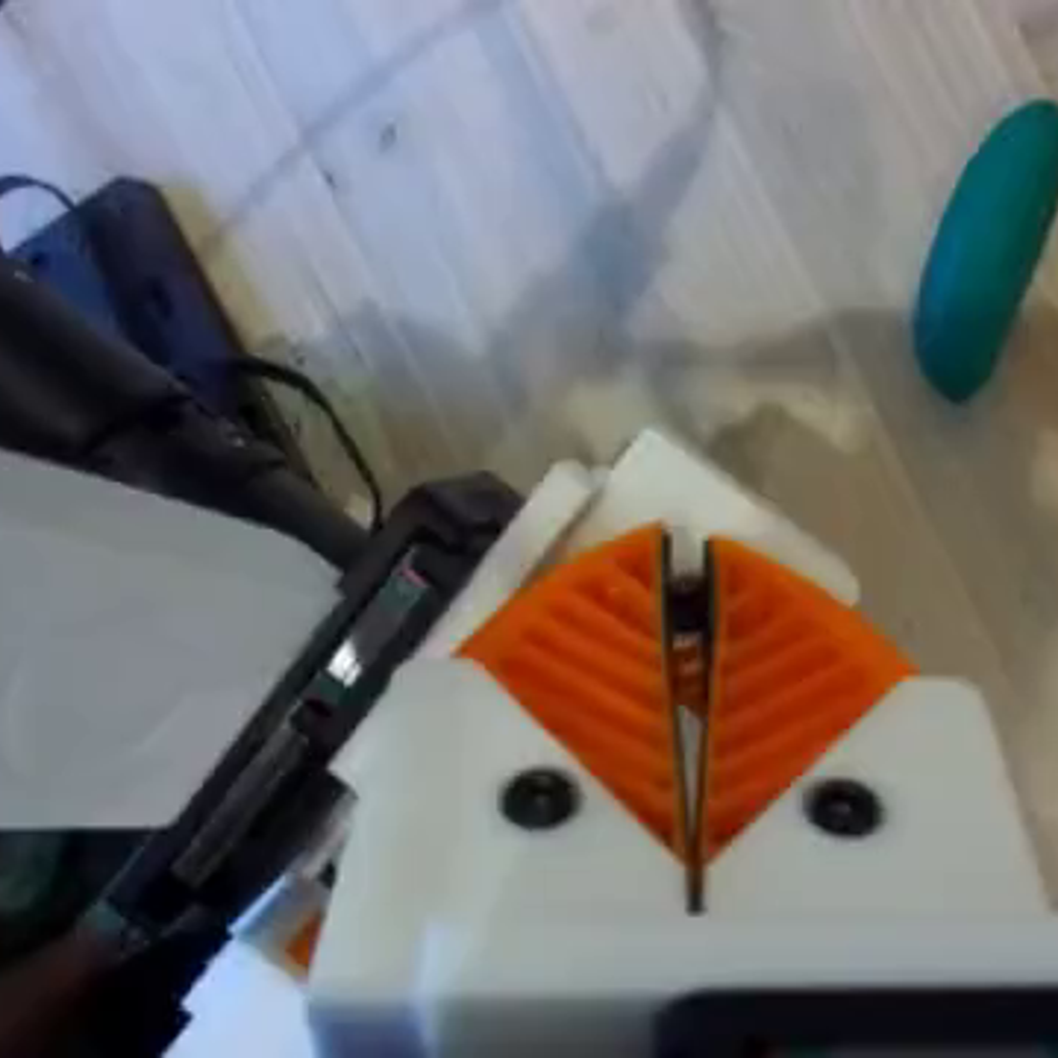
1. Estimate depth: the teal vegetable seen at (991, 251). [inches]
12.5in.
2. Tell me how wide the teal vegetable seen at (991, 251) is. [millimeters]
About 32mm.
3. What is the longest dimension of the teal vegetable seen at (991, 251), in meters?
0.091m end to end.
